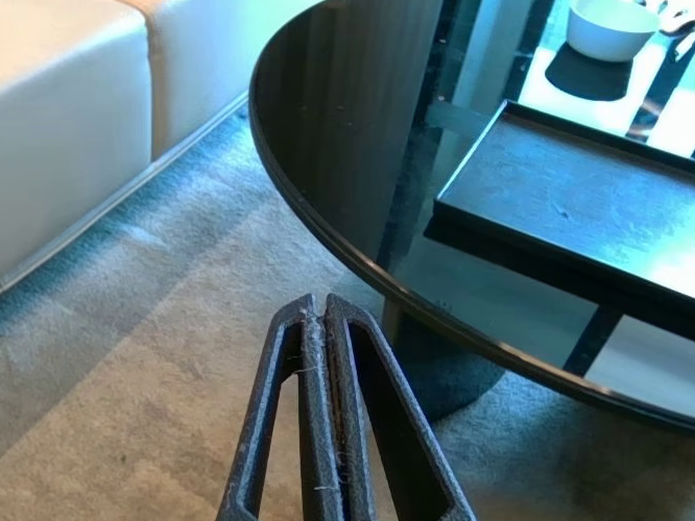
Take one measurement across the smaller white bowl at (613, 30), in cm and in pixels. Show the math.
Physical size ≈ 10.4 cm
Edges: (569, 19), (647, 39)
Size in pixels = √((647 − 569)² + (39 − 19)²) = 81 px
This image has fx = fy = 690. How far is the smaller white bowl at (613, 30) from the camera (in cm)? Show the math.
Distance = focal length × physical size / size in pixels = 690 × 10.4 / 81 = 88.6 cm
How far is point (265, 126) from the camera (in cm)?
71.9
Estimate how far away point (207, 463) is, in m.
0.957
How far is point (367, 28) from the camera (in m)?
0.923
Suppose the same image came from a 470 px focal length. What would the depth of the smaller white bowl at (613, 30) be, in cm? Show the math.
Distance = focal length × physical size / size in pixels = 470 × 10.4 / 81 = 60.3 cm
